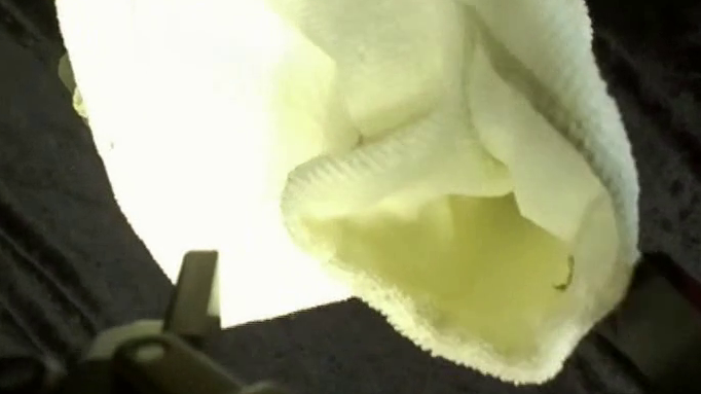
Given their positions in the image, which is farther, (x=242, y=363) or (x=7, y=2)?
(x=242, y=363)

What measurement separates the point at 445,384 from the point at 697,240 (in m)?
0.150

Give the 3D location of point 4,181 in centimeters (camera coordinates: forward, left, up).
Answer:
(38.9, 18.5, 0.8)

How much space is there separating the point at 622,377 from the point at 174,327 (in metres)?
0.345

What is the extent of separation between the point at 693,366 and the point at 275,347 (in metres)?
0.311

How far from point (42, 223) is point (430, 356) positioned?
0.225 metres

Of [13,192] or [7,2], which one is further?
[13,192]

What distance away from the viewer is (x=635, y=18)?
0.327 metres

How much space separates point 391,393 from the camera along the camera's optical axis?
437 mm

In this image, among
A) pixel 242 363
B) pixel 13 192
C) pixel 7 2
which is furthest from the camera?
pixel 242 363

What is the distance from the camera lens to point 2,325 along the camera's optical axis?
0.437m

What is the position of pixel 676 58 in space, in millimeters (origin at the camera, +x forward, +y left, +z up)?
(333, -138, 59)

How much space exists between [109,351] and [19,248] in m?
0.327

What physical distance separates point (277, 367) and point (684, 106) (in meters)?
0.251

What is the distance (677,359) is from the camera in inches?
5.71

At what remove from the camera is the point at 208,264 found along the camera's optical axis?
0.146m

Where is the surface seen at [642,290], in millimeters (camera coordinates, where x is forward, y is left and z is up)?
(157, -58, -19)

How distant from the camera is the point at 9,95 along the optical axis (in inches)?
14.35

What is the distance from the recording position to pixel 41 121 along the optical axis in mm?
370

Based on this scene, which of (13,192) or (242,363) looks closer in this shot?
(13,192)

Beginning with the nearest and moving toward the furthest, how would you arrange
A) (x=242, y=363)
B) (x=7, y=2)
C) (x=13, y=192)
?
(x=7, y=2) → (x=13, y=192) → (x=242, y=363)

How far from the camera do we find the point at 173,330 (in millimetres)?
124

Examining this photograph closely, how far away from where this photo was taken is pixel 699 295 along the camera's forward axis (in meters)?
0.143
